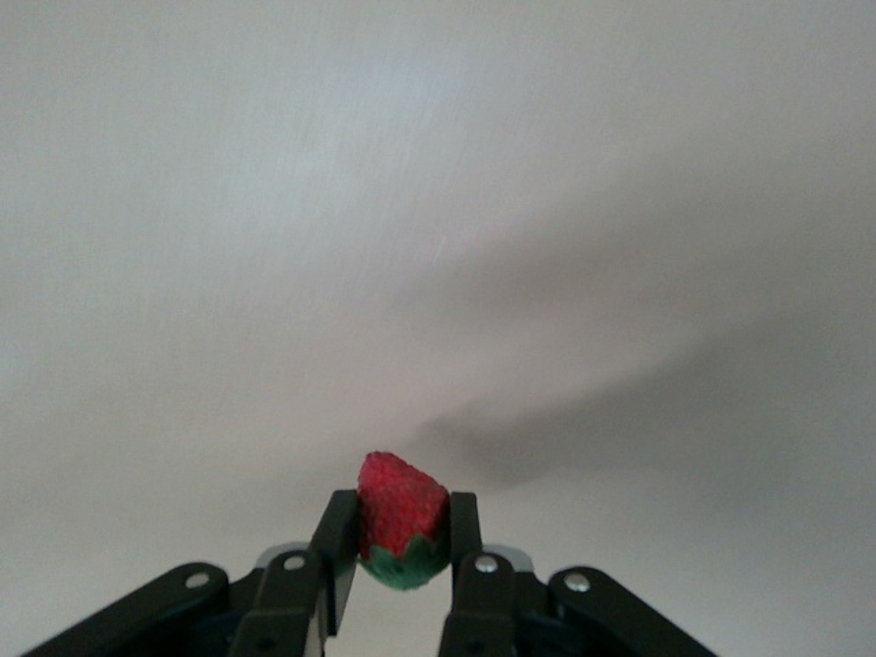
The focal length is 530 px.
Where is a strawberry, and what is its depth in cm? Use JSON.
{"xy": [403, 503], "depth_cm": 15.0}
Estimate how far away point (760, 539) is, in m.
0.21
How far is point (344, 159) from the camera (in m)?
0.19
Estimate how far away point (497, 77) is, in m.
0.18
